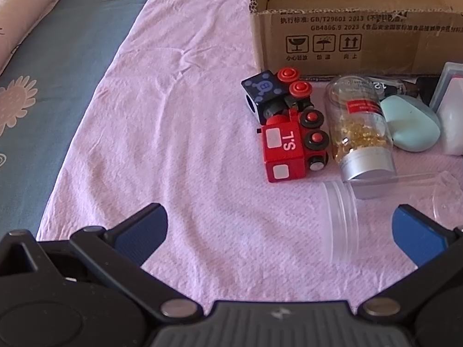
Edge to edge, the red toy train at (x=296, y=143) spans 5.1 cm.
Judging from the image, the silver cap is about 3.7 cm long.
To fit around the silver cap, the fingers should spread 2.2 cm.
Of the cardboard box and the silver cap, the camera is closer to the silver cap.
